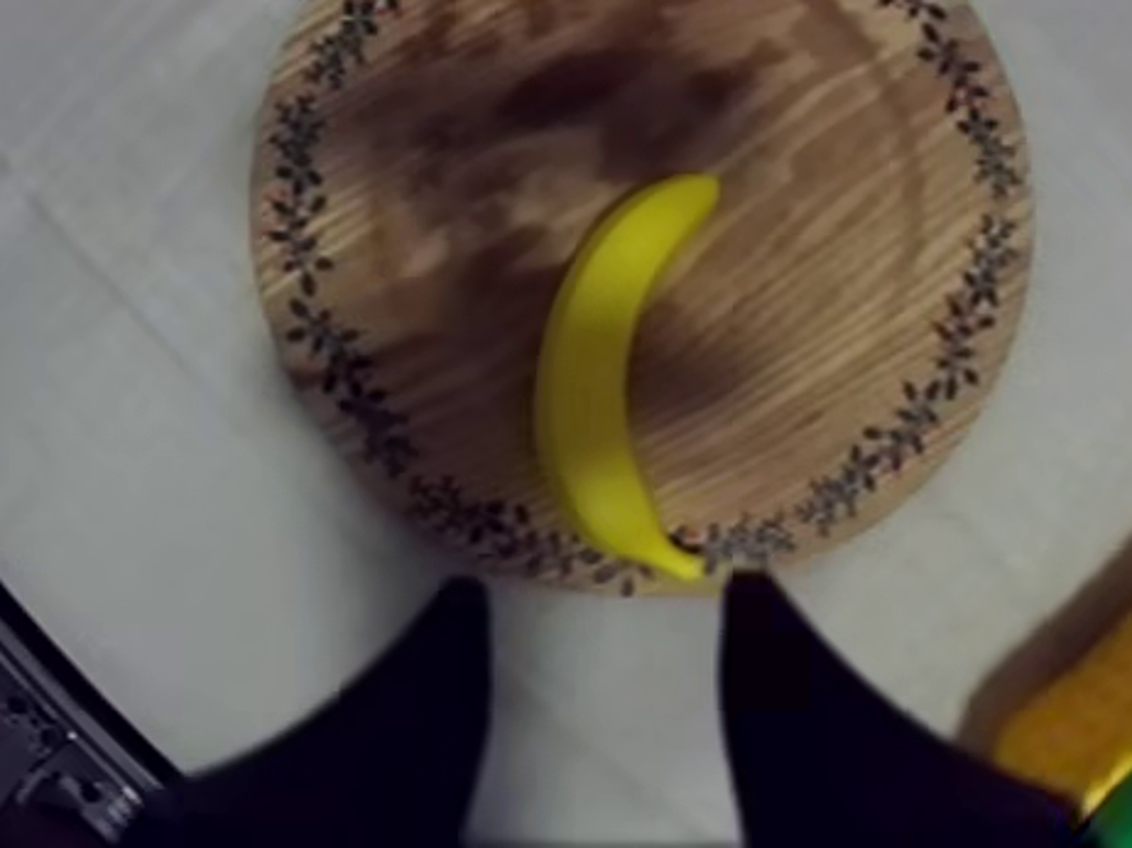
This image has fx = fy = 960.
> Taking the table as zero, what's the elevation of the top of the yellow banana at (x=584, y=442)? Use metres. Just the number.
0.039
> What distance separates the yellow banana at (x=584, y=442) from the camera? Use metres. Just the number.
0.318
